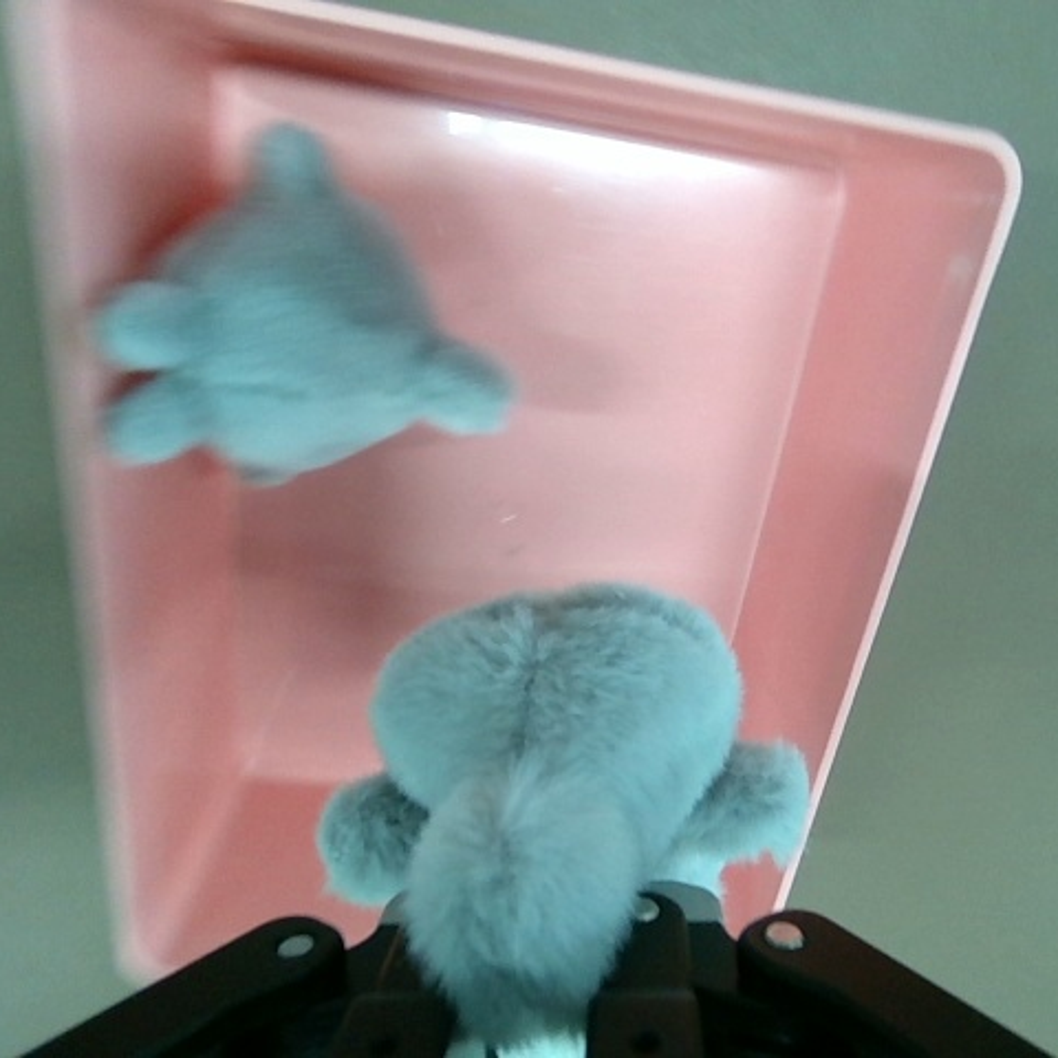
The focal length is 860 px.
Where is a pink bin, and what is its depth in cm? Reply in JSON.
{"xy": [726, 281], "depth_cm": 31.8}
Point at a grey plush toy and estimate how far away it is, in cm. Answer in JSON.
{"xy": [567, 761], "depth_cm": 13.0}
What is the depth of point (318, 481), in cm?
33.8
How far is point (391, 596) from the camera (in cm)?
36.2
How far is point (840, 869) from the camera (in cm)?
46.2
